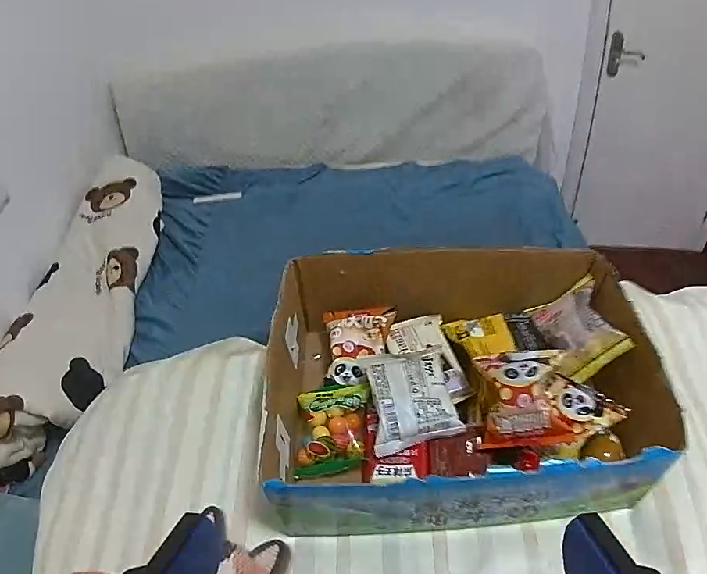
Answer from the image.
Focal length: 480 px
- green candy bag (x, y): (331, 436)
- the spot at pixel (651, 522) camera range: 13.0 inches
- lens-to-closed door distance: 53.5 inches
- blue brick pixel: not in this picture
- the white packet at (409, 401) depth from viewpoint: 15.7 inches
